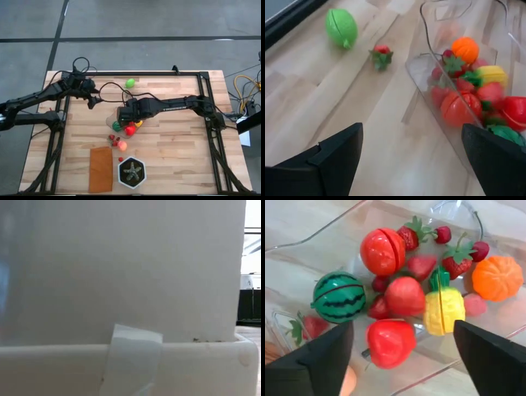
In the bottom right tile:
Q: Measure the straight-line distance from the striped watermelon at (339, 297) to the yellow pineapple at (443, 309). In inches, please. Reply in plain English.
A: The straight-line distance between the striped watermelon at (339, 297) and the yellow pineapple at (443, 309) is 4.5 inches.
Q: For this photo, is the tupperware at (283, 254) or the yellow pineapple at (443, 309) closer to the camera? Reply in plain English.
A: Out of the tupperware at (283, 254) and the yellow pineapple at (443, 309), closest to the camera is the yellow pineapple.
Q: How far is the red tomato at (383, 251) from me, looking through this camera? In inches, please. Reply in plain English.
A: The red tomato at (383, 251) appears at a camera distance of 7.5 inches.
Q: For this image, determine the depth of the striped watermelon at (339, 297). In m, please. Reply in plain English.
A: From the viewpoint of this photo, the striped watermelon at (339, 297) is 0.190 meters away.
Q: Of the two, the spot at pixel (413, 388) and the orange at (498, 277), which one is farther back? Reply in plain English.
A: Of the two, the spot at pixel (413, 388) and the orange at (498, 277), the farther is the spot at pixel (413, 388).
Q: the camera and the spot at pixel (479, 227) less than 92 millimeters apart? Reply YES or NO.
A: NO
